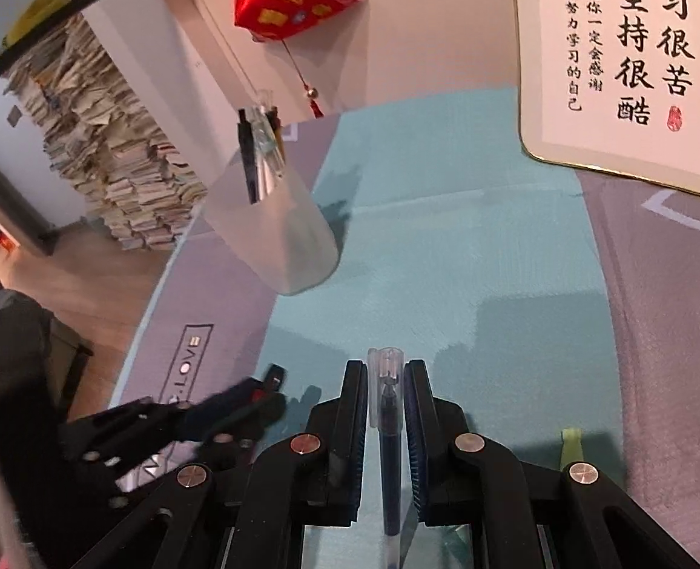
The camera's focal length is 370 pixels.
Q1. Tell me the distance from the viewpoint to the surface at (312, 258). I need it in inches. Reply in plain English.
A1. Close to 11.1 in.

Q2. Going by depth from the camera, is the surface at (545, 403) the nearer one relative to the surface at (264, 311)?
A2. Yes.

Q3. how far apart the surface at (455, 513) and the surface at (312, 258)
I need it in inches. Reply in plain English.
A3. They're about 9.1 in apart.

